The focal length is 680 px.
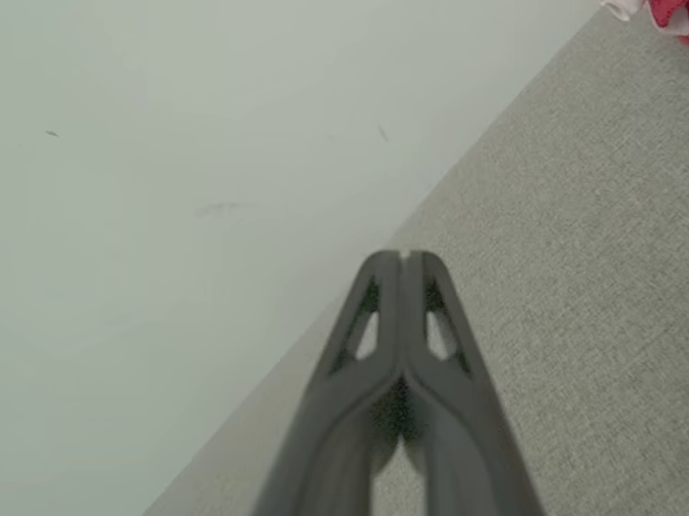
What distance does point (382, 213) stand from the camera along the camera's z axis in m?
0.687

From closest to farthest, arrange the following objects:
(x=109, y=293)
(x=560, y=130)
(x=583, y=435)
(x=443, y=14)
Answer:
(x=583, y=435) → (x=560, y=130) → (x=443, y=14) → (x=109, y=293)

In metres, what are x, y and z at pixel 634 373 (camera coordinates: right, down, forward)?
(0.094, 0.038, 0.218)

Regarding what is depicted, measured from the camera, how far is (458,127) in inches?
25.17

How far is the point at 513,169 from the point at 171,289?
47.6 centimetres

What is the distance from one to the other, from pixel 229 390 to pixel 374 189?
0.302 m

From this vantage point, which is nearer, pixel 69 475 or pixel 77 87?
pixel 77 87

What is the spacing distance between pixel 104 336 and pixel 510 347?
1.993ft

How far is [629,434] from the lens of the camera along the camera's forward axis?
208 mm

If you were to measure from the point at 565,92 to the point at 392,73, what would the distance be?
278 millimetres

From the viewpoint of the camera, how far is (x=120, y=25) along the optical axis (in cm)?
62.6

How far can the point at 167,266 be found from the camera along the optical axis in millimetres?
739

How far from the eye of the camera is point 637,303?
0.231 metres

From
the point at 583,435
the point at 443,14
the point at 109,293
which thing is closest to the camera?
the point at 583,435

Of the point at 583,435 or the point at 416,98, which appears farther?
the point at 416,98

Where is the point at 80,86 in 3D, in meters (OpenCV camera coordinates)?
(-0.246, -0.163, 0.656)

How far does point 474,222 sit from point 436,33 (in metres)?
0.285

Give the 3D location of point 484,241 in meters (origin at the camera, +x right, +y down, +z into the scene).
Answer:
(0.073, -0.010, 0.356)

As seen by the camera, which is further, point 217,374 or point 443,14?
point 217,374

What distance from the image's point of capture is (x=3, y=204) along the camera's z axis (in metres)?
0.719

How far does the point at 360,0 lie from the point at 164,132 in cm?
22.7

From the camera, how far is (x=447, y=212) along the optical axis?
42.5 centimetres

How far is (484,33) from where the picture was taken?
596 millimetres
